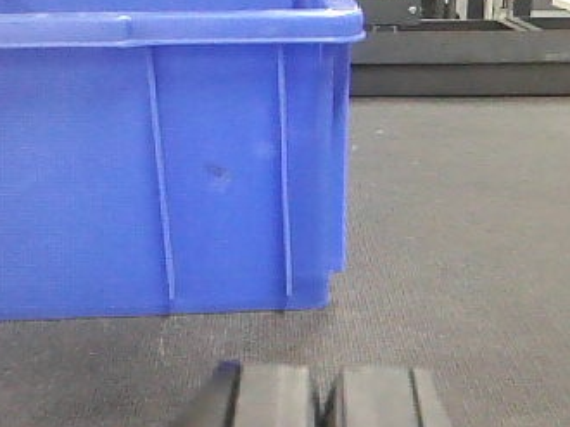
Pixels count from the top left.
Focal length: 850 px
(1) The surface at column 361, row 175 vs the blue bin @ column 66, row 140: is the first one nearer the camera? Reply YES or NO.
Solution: NO
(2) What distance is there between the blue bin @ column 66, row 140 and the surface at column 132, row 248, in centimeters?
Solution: 7 centimeters
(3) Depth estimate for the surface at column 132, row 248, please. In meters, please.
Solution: 0.46 meters
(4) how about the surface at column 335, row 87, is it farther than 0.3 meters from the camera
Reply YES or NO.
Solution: YES
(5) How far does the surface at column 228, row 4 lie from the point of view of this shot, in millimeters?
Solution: 843 millimeters
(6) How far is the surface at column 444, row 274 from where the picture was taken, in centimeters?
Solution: 55 centimeters
